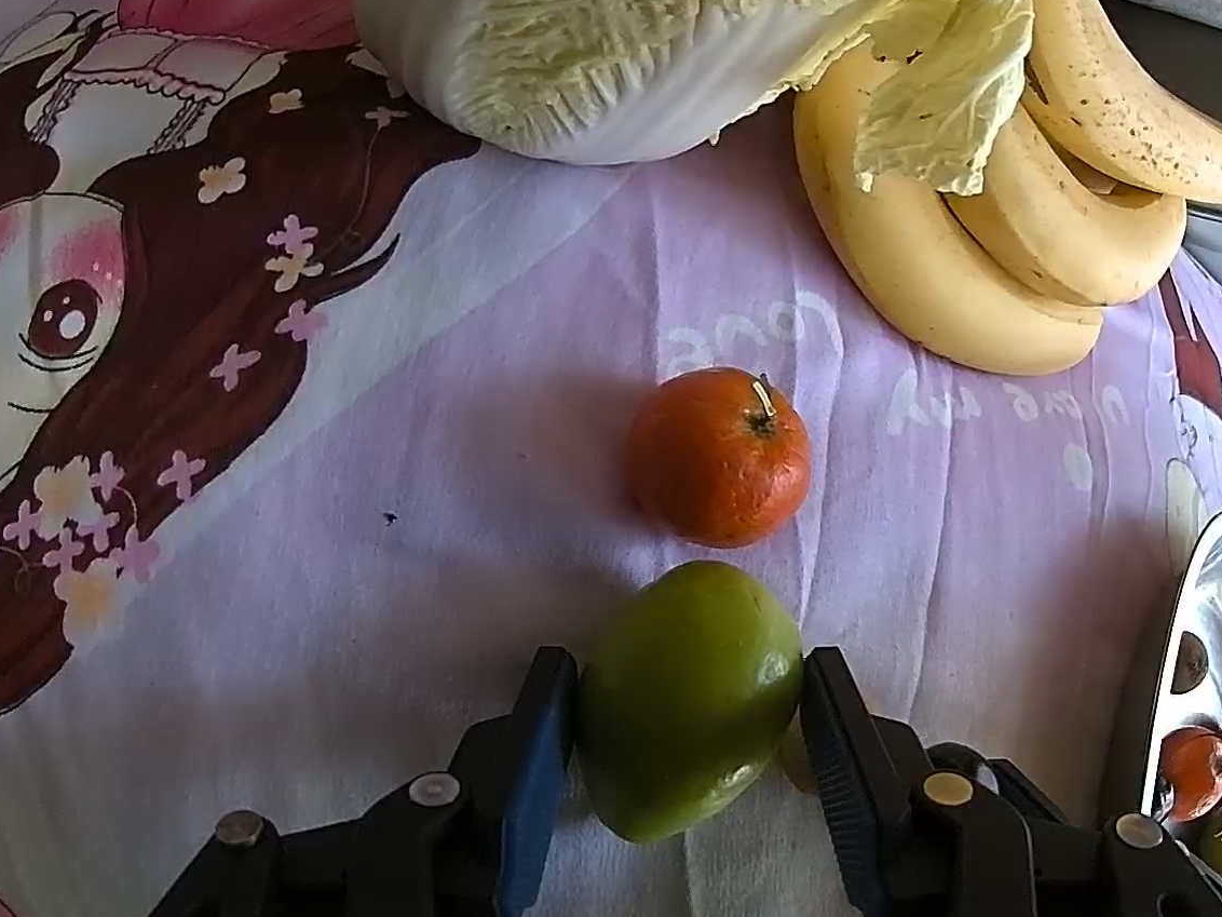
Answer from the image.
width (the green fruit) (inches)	2
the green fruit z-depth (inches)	4
